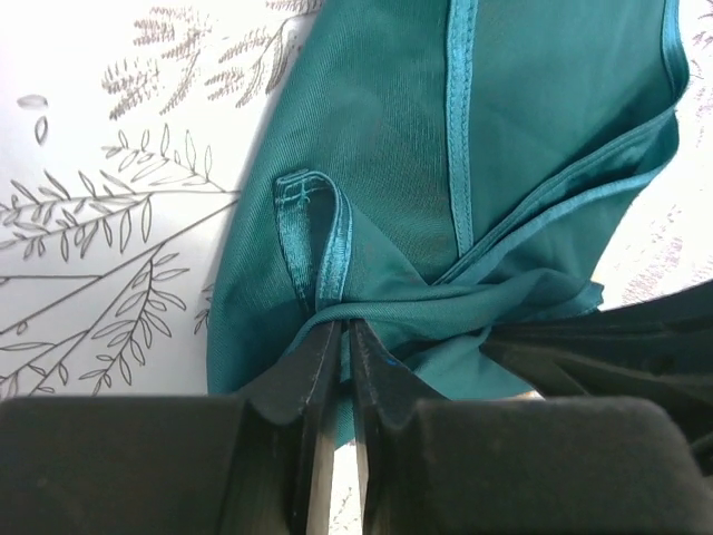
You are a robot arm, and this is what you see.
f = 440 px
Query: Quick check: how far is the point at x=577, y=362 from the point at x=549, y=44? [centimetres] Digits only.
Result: 12.8
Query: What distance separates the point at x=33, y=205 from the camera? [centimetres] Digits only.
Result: 9.4
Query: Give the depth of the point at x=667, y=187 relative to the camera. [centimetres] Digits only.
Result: 30.0
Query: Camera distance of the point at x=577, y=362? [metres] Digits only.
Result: 0.170
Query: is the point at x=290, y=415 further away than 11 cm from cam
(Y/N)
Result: N
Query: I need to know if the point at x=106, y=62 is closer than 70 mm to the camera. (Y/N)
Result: N
